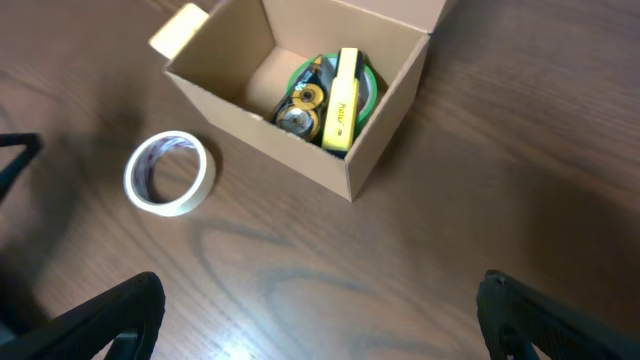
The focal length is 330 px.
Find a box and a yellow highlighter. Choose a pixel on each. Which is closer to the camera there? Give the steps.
Box: pixel (258, 36), depth ≈ 36.9 cm
Yellow highlighter: pixel (343, 98), depth ≈ 28.9 cm
Compare the depths: 28.9 < 36.9
Closer to the camera: yellow highlighter
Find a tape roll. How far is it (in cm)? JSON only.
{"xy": [170, 140], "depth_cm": 35.7}
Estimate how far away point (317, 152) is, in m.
0.24
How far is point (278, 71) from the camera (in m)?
0.39
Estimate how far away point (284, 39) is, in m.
0.38
